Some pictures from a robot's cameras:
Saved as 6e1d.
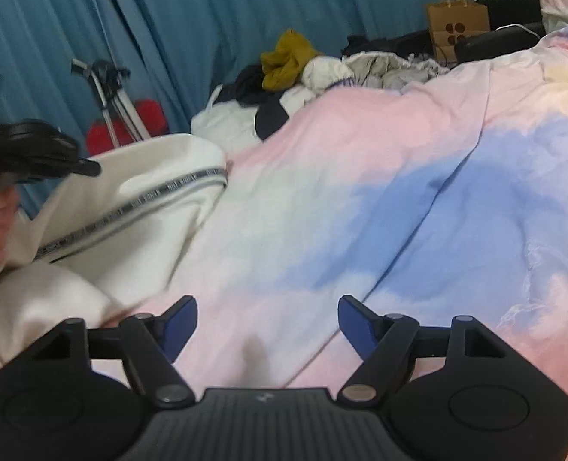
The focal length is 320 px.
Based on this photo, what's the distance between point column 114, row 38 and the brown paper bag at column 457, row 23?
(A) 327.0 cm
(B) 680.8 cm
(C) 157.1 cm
(C) 157.1 cm
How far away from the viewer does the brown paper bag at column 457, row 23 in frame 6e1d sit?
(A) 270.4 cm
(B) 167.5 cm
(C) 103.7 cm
(C) 103.7 cm
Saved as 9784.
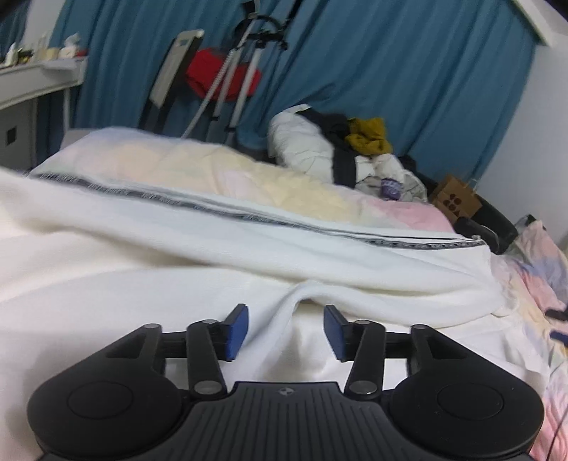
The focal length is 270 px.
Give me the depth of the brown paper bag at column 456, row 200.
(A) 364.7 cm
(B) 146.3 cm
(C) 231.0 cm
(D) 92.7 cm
(B) 146.3 cm
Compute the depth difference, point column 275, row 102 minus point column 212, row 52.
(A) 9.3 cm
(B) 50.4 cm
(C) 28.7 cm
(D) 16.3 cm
(C) 28.7 cm
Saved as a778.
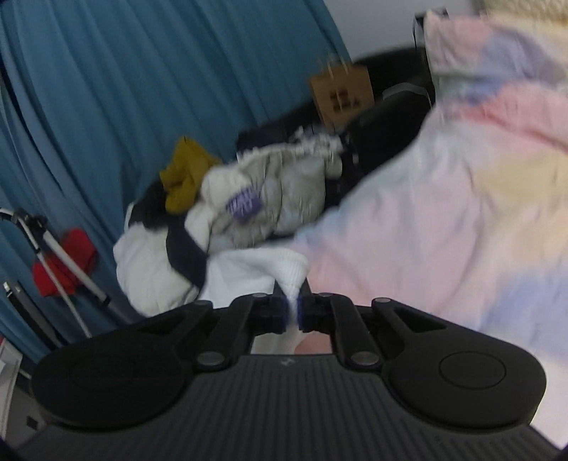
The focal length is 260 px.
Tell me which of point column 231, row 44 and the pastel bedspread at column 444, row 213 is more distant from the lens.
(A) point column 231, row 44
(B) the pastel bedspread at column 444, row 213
(A) point column 231, row 44
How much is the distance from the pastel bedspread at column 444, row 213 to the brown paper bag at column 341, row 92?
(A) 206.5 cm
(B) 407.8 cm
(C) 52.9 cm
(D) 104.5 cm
(D) 104.5 cm
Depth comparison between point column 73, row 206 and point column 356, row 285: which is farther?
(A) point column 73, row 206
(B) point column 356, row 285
(A) point column 73, row 206
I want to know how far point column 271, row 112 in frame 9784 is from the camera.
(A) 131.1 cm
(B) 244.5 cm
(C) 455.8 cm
(A) 131.1 cm
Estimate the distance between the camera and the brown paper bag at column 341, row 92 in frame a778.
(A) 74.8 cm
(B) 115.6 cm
(B) 115.6 cm
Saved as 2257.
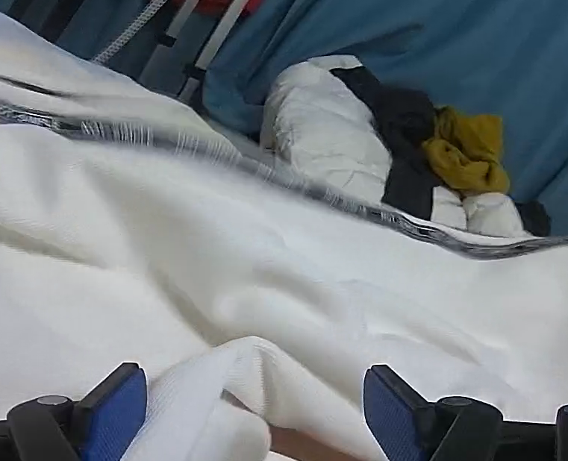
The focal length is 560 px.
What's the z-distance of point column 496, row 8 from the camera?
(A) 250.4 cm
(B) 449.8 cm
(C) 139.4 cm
(C) 139.4 cm
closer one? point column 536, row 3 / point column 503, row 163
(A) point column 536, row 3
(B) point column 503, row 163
(A) point column 536, row 3
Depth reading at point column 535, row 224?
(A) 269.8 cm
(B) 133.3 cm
(B) 133.3 cm
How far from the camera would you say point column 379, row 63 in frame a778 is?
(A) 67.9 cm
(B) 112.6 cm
(B) 112.6 cm
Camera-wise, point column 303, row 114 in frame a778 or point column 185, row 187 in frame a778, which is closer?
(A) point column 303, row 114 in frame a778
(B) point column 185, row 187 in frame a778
(B) point column 185, row 187 in frame a778
